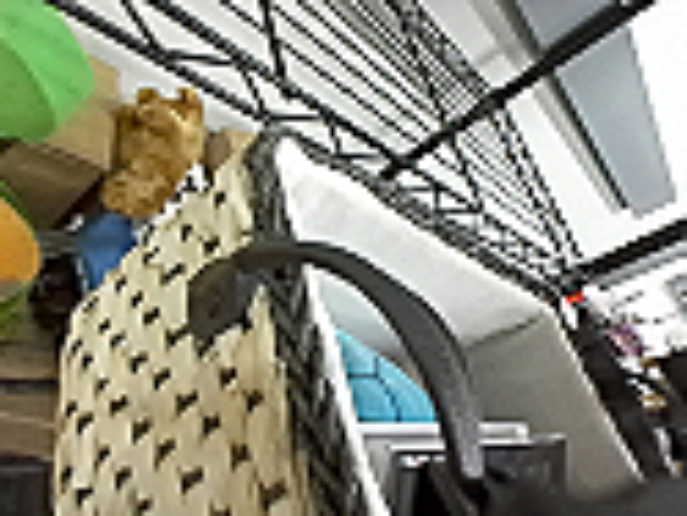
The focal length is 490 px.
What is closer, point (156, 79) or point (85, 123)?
point (85, 123)

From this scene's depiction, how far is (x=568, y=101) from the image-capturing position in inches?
35.65

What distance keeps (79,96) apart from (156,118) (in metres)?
0.109

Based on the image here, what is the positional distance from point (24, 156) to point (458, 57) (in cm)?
58.9

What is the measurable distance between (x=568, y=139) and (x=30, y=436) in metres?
1.102

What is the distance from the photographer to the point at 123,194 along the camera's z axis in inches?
20.33

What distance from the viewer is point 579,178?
1189mm

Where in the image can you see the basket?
[178, 397]

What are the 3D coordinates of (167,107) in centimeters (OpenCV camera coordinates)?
(-19.0, -16.3, 54.2)

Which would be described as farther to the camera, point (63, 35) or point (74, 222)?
point (74, 222)

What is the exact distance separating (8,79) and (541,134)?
35.52 inches

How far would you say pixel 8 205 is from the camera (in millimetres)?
420

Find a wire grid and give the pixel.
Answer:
[425, 112]

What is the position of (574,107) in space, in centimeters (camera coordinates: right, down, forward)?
(43.9, -28.7, 93.0)

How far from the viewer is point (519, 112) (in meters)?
0.922

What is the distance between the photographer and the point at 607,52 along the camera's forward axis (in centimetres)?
76.8

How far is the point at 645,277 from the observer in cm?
203.1

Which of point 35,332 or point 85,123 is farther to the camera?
point 35,332

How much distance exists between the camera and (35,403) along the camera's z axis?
69.4 centimetres
